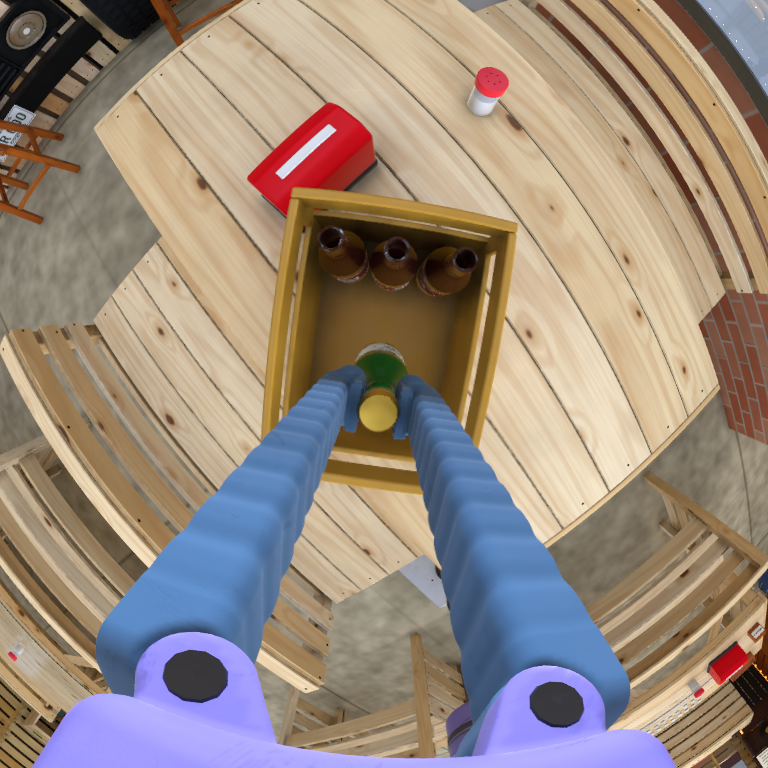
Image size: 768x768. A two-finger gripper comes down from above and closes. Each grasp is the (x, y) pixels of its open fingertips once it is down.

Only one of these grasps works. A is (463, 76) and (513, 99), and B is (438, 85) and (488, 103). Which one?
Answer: A

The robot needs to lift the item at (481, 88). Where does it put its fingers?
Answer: [[467, 79], [508, 98]]

